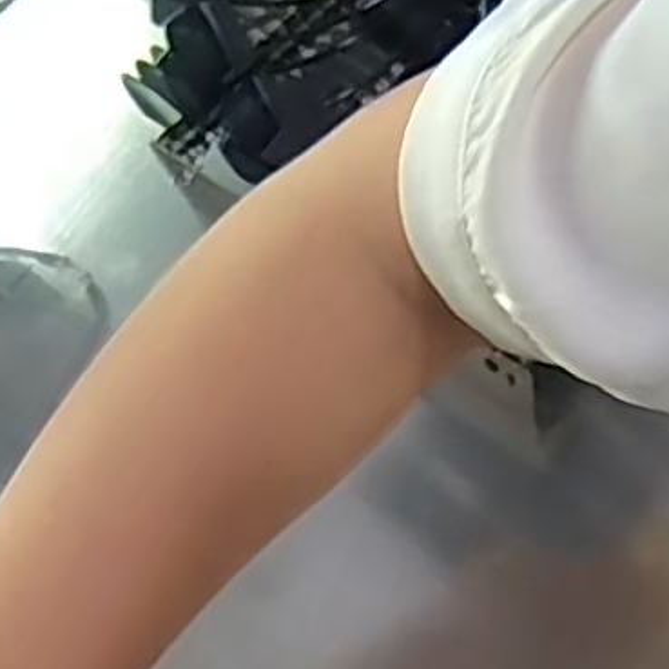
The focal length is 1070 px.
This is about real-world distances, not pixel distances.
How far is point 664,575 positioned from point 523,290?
0.427m

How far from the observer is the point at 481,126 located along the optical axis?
0.820ft

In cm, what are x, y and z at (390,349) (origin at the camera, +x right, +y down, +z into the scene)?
(1.6, 0.4, 29.6)

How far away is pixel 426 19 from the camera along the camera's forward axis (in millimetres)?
530

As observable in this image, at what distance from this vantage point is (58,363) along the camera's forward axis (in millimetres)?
640

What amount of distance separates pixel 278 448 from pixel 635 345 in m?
0.111

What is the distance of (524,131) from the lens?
0.778ft

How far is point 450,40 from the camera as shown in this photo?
1.721 ft

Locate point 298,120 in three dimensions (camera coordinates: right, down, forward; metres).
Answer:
(-0.016, -0.101, 0.505)

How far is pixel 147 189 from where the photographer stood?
2.091 ft

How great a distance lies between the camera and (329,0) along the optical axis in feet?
1.821

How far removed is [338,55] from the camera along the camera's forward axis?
1.760 feet

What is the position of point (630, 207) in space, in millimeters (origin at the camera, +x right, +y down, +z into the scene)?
(63, -27, 221)

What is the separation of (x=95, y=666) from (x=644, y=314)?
0.623 ft

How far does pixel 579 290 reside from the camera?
0.772ft

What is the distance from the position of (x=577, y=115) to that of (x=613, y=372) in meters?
0.061
